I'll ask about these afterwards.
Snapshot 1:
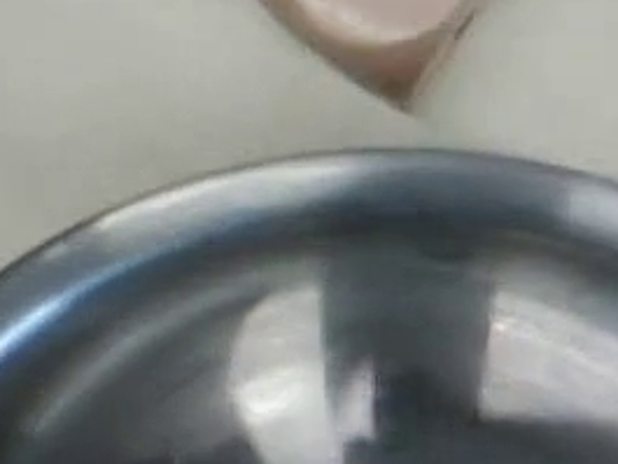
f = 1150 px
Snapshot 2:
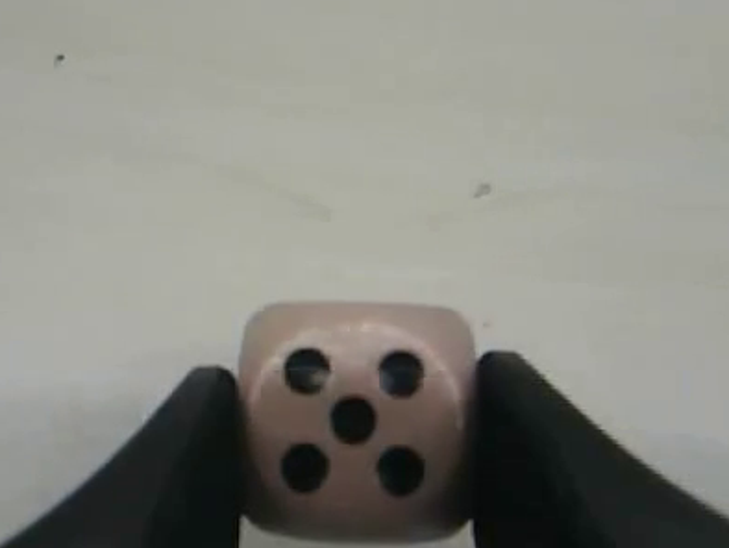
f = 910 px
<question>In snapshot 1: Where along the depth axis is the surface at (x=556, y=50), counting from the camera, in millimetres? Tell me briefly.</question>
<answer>It's about 186 millimetres away.</answer>
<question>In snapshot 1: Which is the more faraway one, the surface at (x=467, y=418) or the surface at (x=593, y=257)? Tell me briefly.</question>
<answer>the surface at (x=467, y=418)</answer>
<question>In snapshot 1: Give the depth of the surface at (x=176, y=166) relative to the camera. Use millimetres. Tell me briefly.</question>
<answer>It's roughly 192 millimetres from the lens.</answer>
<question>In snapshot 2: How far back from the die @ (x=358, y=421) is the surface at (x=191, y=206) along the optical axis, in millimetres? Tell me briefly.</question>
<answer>Roughly 80 millimetres farther from the camera.</answer>
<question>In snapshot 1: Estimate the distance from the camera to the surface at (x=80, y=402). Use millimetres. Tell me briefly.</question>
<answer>Depth: 183 millimetres.</answer>
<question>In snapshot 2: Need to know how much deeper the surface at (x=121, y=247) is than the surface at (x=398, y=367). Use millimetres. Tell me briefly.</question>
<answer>The surface at (x=121, y=247) is farther by 71 millimetres.</answer>
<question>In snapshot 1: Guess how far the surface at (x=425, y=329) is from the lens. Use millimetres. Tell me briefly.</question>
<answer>It's roughly 185 millimetres from the lens.</answer>
